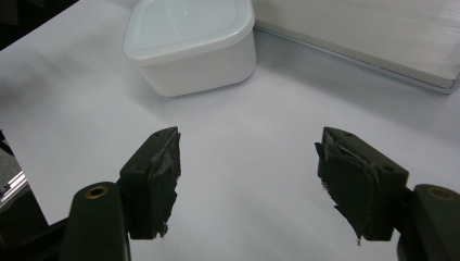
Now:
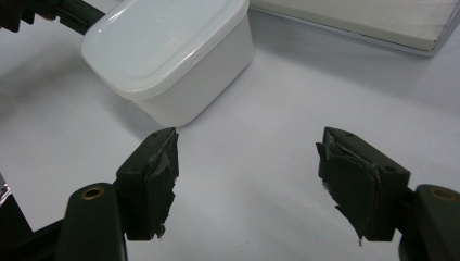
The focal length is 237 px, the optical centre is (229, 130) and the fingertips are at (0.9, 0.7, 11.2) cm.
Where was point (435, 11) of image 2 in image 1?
[453, 51]
